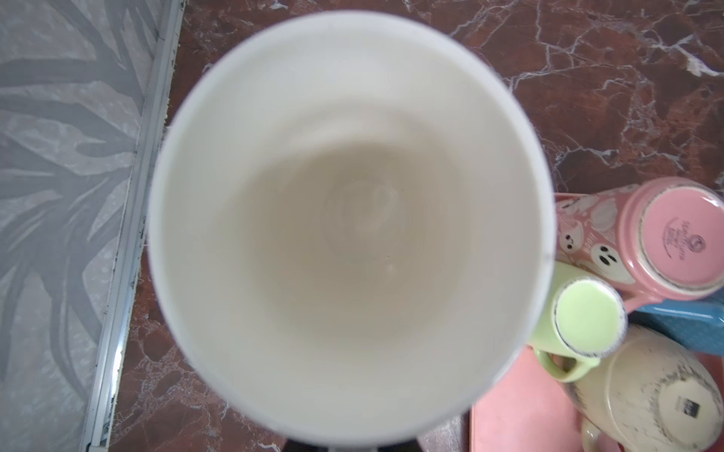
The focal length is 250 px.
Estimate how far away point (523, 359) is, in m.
0.289
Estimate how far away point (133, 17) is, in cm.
35.8
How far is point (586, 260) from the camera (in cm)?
22.3
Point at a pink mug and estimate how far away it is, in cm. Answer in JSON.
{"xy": [645, 236], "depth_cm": 18.3}
